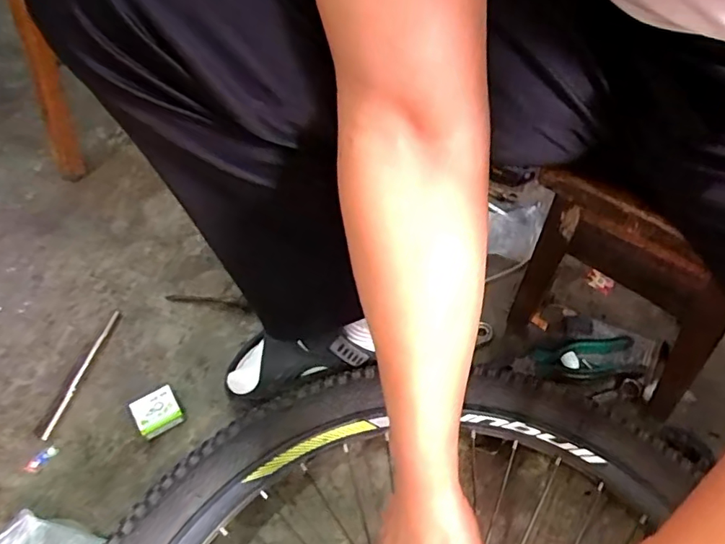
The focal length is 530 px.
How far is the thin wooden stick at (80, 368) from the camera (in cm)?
64.7
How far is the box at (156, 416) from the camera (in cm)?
60.9
